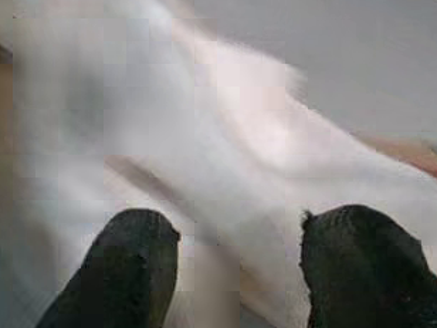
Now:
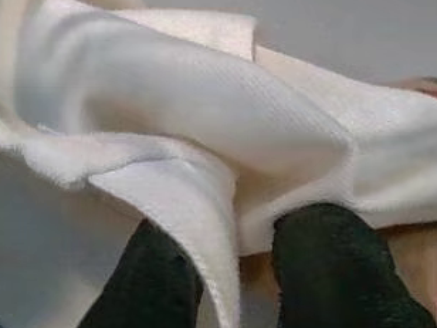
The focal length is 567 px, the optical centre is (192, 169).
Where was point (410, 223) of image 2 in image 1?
hidden
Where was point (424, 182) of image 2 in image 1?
hidden
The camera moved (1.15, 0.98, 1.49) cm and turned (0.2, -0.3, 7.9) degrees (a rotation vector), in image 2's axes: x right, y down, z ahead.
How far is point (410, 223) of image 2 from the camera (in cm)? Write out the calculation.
In image 1: hidden, so can't triangulate
Depth ~ 11.4 cm
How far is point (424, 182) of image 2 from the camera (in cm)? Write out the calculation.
In image 1: hidden, so can't triangulate
Depth ~ 10.7 cm
